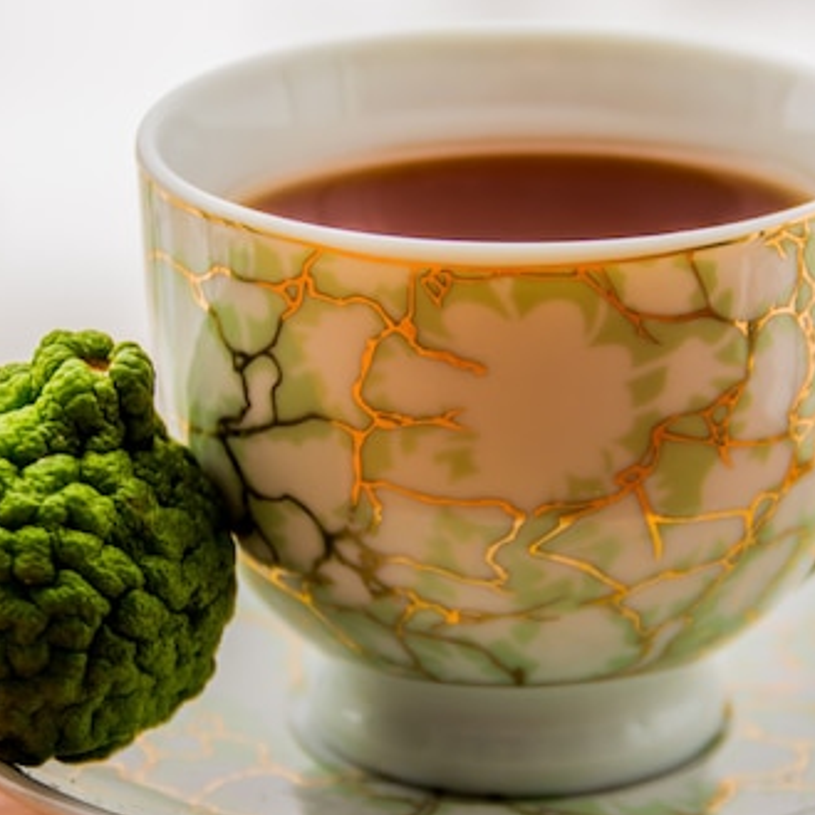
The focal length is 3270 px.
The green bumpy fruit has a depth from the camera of 37 centimetres.
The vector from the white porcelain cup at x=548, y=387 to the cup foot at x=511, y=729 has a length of 6 centimetres.
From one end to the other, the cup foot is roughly 5 centimetres.
